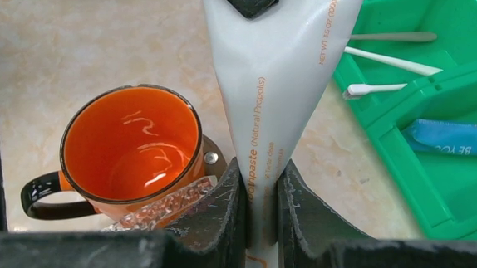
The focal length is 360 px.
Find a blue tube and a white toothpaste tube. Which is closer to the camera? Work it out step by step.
Blue tube: at (434, 136), depth ≈ 34.7 cm
White toothpaste tube: at (277, 51), depth ≈ 10.2 cm
Comparison: 10.2 < 34.7
Answer: white toothpaste tube
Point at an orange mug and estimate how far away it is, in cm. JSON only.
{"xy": [135, 147], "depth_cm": 29.4}
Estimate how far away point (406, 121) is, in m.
0.34
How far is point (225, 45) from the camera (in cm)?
10.4
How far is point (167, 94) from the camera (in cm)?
25.3
